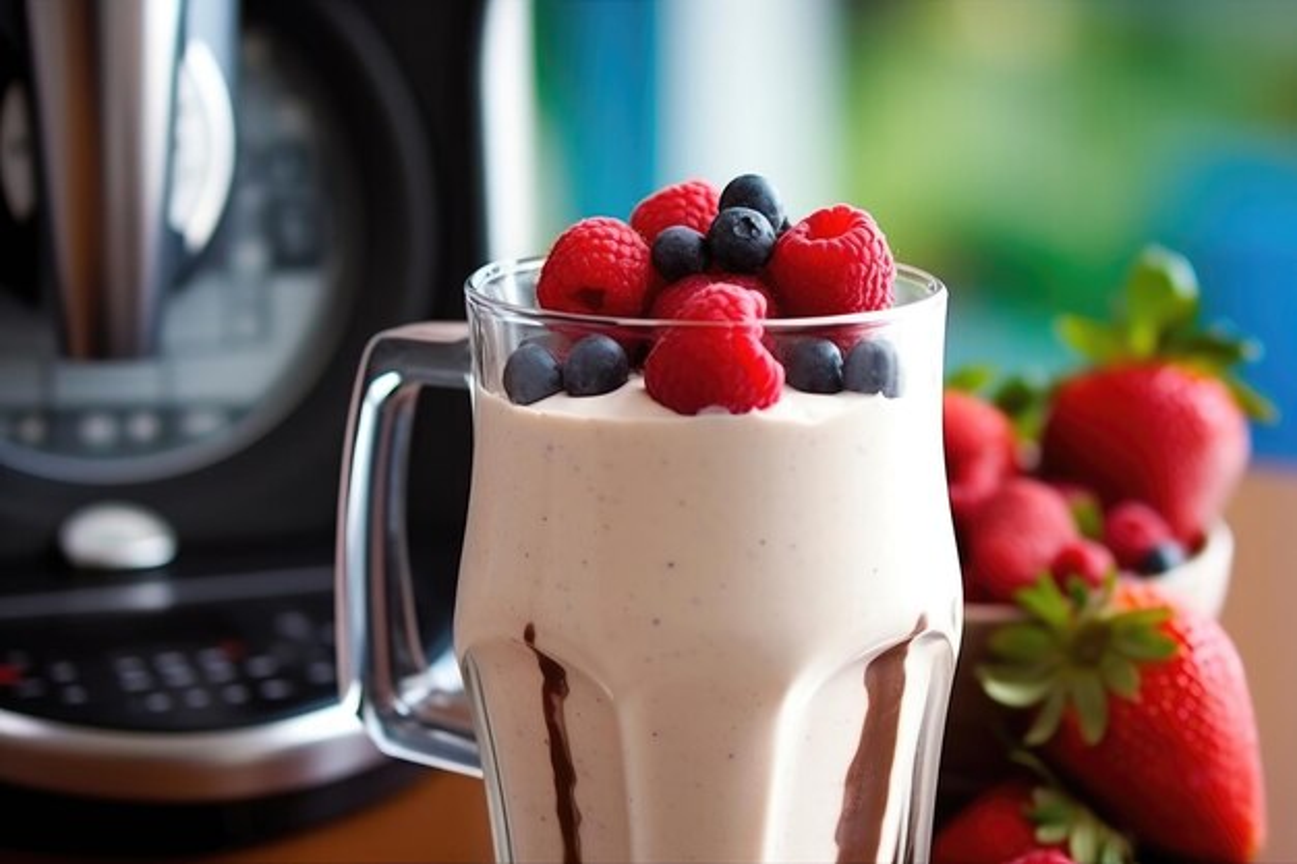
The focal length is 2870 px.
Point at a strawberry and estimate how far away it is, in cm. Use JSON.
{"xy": [1155, 402], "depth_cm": 60.2}
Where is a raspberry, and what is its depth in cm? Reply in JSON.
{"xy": [715, 357], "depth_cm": 43.0}
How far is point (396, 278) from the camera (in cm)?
57.8
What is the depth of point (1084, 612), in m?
0.523
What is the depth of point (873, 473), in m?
0.447
